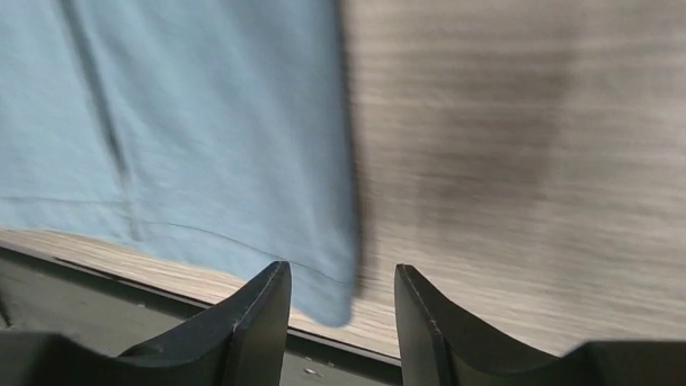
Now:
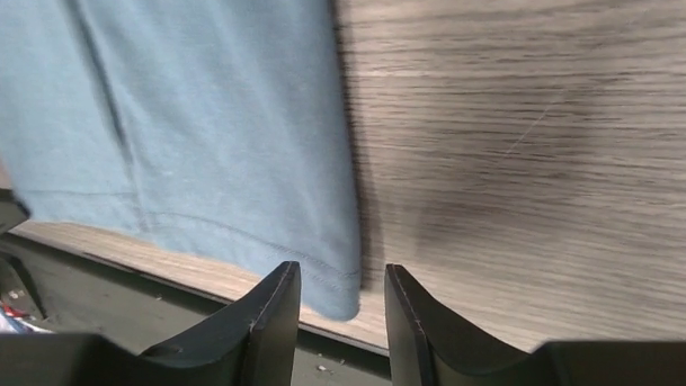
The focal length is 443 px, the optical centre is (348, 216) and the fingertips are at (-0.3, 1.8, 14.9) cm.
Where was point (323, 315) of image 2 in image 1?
[318, 322]
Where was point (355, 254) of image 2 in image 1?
[351, 265]
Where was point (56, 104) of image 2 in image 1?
[45, 112]
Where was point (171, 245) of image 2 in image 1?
[163, 254]
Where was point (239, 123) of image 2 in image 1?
[243, 141]
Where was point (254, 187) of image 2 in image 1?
[253, 200]
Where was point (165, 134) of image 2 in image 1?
[163, 147]
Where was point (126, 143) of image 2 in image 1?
[121, 154]
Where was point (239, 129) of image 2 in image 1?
[242, 147]
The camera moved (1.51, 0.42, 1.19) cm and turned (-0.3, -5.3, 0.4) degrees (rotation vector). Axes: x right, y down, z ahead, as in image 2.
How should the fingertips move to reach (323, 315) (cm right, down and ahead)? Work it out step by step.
In image 1: (318, 322)
Lens distortion: small
Without the rotation = (318, 322) rotated by (0.3, 5.3, -0.4) degrees = (360, 319)
Disparity in x = 360 − 323 = 37 px
Pixels from centre = 360 − 348 = 12 px
Depth = (focal length × move right − pixels from centre × move ahead) / disparity = (443 × 1.51 − 12 × 1.19) / 37 = (668.93 − 14.28) / 37 = 654.65 / 37 = 17.7 cm
Right of the camera = (x − centre x) × depth / focal length = (323 − 348) × 17.7 / 443 = -1.0 cm
Down from the camera = (y − centre y) × depth / focal length = (315 − 216) × 17.7 / 443 = 4.0 cm
Offset = (right, down, depth) − fingertips = (-1.0, 4.0, 17.7) − (-0.3, 1.8, 14.9) = (-0.7, 2.2, 2.8) cm
If I closed now, would that point be between the fingertips? no
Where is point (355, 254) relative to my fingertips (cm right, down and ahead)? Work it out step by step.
In image 1: (351, 265)
Lens distortion: small
Without the rotation = (351, 265) rotated by (0.3, 5.3, -0.4) degrees = (392, 263)
Disparity in x = 392 − 355 = 37 px
Pixels from centre = 392 − 348 = 44 px
Depth = (focal length × move right − pixels from centre × move ahead) / disparity = (443 × 1.51 − 44 × 1.19) / 37 = (668.93 − 52.36) / 37 = 616.57 / 37 = 16.7 cm
Right of the camera = (x − centre x) × depth / focal length = (355 − 348) × 16.7 / 443 = 0.3 cm
Down from the camera = (y − centre y) × depth / focal length = (254 − 216) × 16.7 / 443 = 1.4 cm
Offset = (right, down, depth) − fingertips = (0.3, 1.4, 16.7) − (-0.3, 1.8, 14.9) = (0.6, -0.4, 1.8) cm
If I closed now, would that point be between the fingertips? maybe
